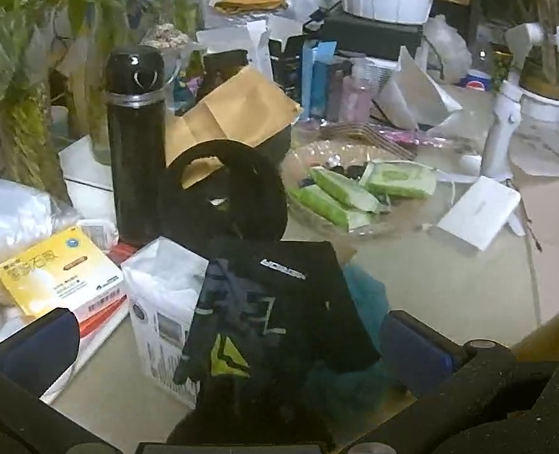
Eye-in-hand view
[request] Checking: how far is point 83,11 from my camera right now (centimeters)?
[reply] 58.7
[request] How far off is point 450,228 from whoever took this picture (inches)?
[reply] 23.1
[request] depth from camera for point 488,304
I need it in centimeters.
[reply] 50.8
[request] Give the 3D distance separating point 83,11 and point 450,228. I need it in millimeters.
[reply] 584
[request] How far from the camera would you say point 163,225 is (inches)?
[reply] 19.1
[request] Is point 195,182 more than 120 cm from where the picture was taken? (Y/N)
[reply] N.
